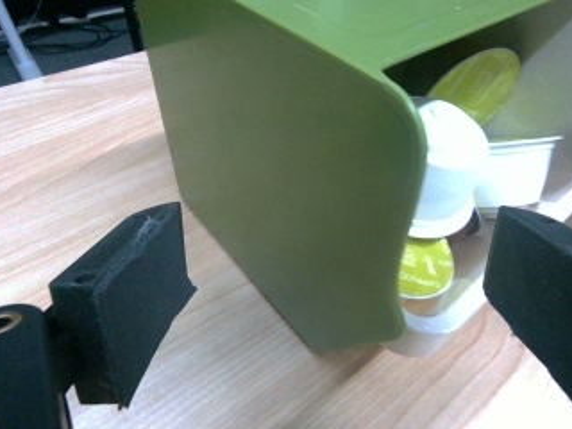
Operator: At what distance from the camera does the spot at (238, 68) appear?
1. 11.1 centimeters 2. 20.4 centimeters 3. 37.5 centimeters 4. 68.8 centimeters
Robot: 1
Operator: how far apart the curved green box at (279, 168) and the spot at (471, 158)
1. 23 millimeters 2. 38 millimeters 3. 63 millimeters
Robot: 3
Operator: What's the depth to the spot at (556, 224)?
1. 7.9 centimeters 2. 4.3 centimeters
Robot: 1
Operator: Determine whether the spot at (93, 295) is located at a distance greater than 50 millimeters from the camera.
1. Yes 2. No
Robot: 1
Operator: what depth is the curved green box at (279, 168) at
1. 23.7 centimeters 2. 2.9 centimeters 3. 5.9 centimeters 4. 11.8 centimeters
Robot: 4
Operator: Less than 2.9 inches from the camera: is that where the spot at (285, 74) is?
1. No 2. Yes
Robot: 1
